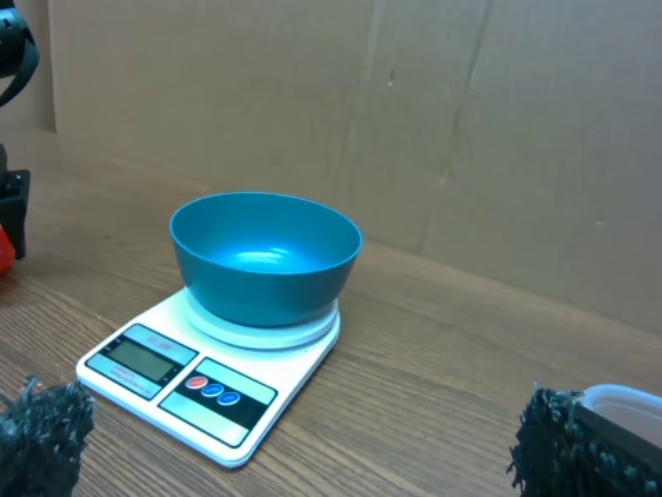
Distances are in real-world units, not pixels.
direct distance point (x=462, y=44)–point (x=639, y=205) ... 27.5 cm
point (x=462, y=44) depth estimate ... 54.8 cm
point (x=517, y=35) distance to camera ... 52.1 cm
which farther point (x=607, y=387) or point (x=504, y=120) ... Point (x=504, y=120)
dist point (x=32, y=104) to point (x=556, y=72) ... 98.3 cm
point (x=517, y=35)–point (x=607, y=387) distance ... 40.1 cm
